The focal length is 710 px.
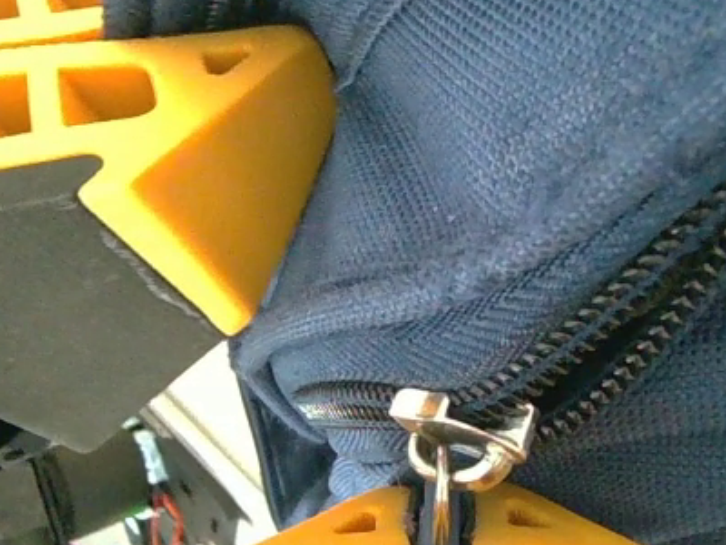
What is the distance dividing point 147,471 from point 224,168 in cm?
51.2

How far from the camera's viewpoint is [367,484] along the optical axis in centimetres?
9.6

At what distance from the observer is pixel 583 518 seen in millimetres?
79

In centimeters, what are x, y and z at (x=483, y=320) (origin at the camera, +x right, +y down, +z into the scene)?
(1.2, 0.5, 7.2)

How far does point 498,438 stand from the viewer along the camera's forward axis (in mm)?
76

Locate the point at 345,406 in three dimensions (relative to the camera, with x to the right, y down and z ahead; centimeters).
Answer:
(-0.2, 1.6, 8.6)

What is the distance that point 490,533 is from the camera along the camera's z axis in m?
0.08

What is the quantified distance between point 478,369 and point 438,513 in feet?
0.06

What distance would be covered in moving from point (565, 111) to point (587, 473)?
4.3 centimetres

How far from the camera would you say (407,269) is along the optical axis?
7.7 centimetres

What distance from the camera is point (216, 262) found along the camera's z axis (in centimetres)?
8.4

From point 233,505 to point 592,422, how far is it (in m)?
0.42

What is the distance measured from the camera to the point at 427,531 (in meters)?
0.08

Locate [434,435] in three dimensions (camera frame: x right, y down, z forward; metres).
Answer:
(0.008, 0.018, 0.079)

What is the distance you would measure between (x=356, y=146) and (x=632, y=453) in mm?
49

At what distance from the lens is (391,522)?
0.264 feet

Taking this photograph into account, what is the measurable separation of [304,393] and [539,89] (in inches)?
1.84

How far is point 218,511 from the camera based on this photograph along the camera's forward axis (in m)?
0.48
